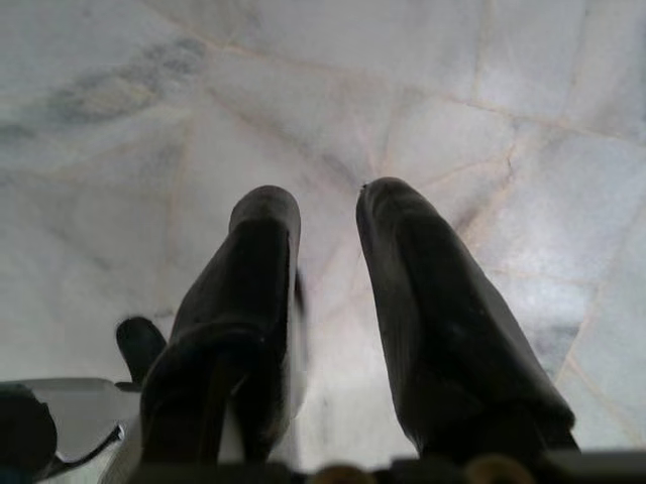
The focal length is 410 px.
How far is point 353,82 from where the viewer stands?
1.984 feet

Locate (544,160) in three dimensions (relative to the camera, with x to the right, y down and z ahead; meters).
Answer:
(0.338, -0.115, 0.614)

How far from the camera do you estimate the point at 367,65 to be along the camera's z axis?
23.71 inches

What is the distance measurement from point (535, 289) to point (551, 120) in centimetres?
26.0

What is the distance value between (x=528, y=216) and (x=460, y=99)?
0.678ft

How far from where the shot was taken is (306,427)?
2.108ft

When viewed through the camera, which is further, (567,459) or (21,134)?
(21,134)

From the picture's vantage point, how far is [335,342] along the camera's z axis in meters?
0.63

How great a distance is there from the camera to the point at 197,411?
0.07m

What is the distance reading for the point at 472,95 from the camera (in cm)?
60.5

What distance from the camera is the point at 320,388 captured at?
25.10 inches

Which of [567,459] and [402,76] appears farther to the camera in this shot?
[402,76]

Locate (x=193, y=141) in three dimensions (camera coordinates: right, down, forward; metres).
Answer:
(-0.195, -0.144, 0.614)

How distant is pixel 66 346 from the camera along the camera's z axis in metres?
0.64

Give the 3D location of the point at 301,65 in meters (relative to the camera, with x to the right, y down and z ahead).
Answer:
(-0.031, -0.256, 0.604)

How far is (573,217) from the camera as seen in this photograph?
622 mm

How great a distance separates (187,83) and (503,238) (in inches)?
21.08

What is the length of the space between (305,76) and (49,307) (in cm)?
53.7

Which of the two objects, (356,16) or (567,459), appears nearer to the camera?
(567,459)

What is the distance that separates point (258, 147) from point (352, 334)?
0.32 m

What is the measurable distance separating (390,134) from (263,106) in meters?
0.19
